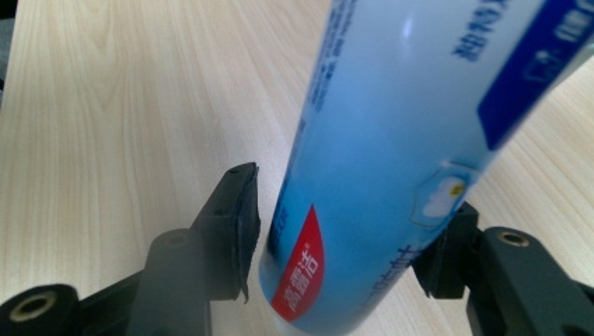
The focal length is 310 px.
Looking through the camera, the spot at column 339, row 291 is about 4 inches away.
Looking through the camera, the spot at column 357, row 25 is about 2 inches away.
Looking through the camera, the spot at column 184, row 55 is about 10 inches away.
Looking through the camera, the spot at column 52, row 37 is about 11 inches away.
Looking through the camera, the spot at column 160, row 66 is about 10 inches away.
